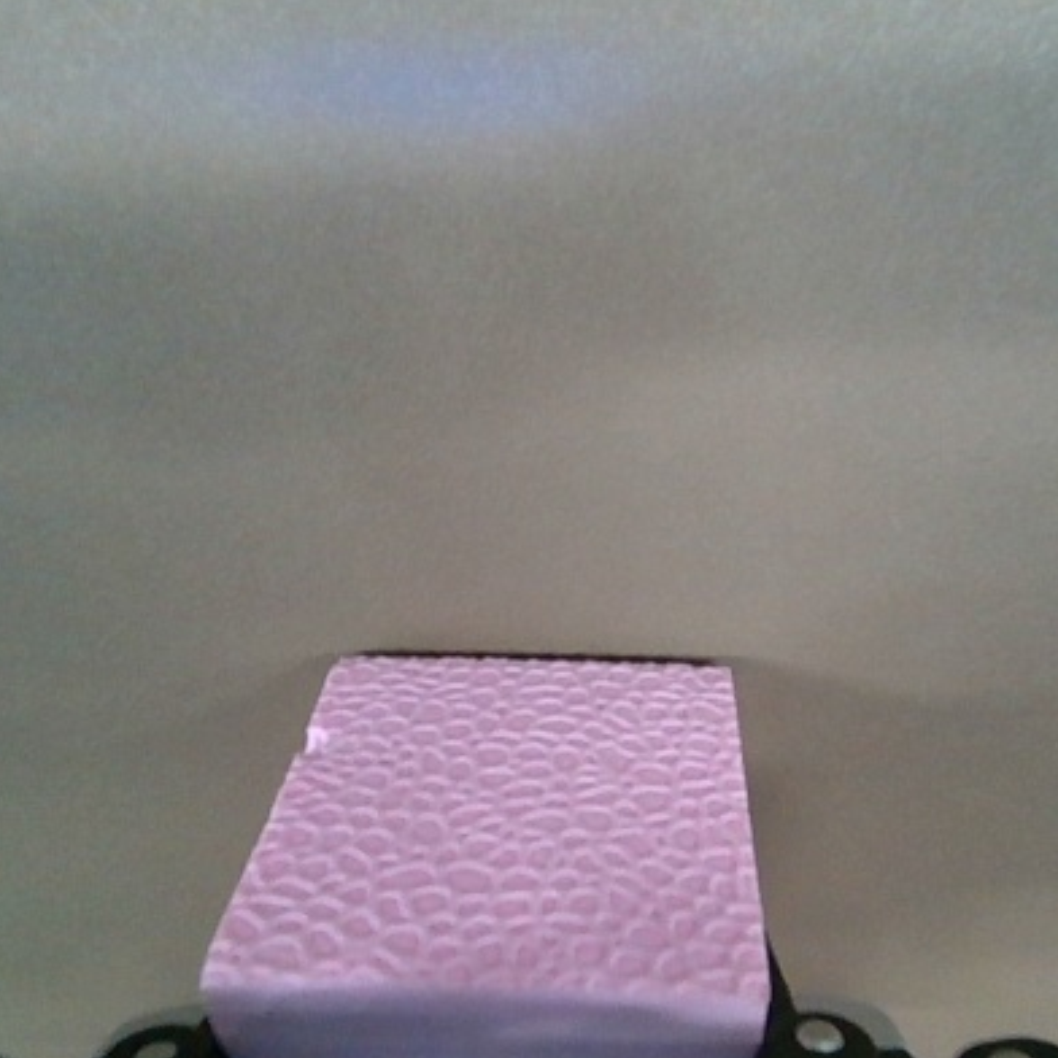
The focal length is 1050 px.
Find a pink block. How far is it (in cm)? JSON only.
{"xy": [487, 967], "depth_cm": 10.8}
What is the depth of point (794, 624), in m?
0.160
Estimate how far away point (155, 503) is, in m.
0.151
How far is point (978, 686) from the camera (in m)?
0.165
